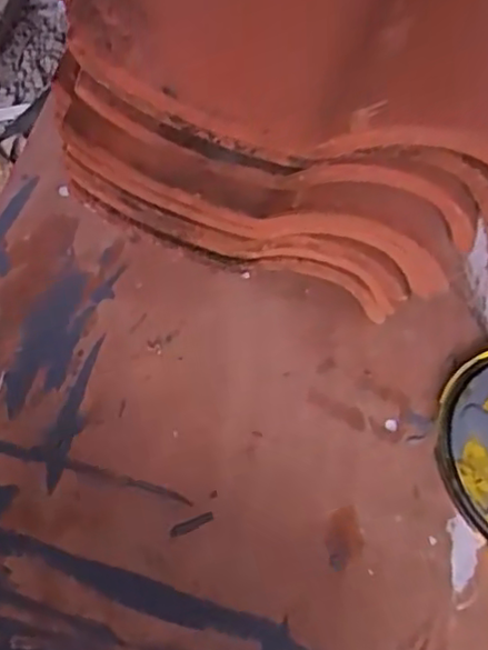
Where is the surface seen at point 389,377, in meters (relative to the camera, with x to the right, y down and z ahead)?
(0.116, 0.044, 0.618)

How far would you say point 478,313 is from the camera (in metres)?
0.666

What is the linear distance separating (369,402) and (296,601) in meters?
0.171

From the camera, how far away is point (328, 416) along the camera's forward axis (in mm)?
594

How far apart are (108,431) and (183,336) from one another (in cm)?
10.6

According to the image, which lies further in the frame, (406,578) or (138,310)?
(138,310)

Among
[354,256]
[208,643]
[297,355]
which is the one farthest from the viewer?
[297,355]

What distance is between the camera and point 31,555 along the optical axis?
497 mm

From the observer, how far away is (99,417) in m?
0.553

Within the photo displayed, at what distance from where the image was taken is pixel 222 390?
22.90 inches

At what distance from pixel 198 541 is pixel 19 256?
286 mm

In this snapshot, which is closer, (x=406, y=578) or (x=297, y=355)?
(x=406, y=578)

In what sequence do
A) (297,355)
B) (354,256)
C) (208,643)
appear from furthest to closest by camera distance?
1. (297,355)
2. (354,256)
3. (208,643)

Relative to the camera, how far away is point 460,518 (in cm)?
57.2

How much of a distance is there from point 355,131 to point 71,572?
352mm

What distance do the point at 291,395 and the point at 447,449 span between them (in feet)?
0.415

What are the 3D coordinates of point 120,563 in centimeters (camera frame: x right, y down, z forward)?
(-9.1, 17.4, 50.8)

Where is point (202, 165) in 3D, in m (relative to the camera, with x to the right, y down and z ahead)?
(-0.032, -0.114, 0.513)

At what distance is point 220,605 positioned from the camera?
1.668 ft

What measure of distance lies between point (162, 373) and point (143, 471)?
8.3 cm

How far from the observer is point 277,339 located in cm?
61.2

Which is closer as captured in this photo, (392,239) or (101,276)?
(392,239)

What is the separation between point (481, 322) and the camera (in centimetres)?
65.9
